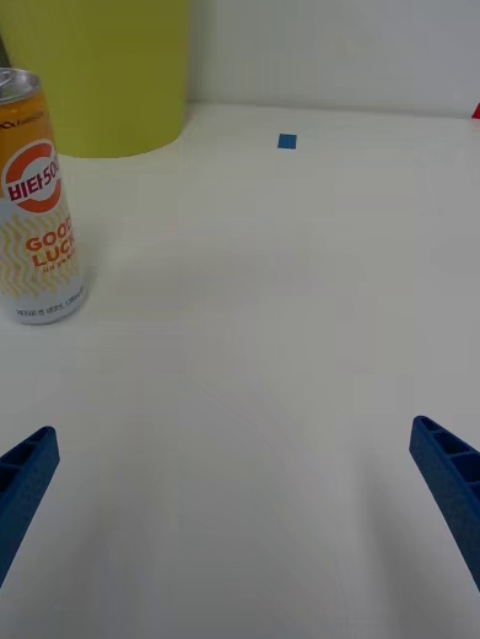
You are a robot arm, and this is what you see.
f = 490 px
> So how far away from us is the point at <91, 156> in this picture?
18.0 in, roughly.
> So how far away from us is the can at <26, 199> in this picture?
9.1 in, roughly.
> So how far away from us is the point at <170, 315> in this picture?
11.7 in, roughly.
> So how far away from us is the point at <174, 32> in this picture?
16.5 in, roughly.
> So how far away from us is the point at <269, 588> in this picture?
7.3 in, roughly.
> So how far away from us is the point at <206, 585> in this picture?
7.3 in, roughly.
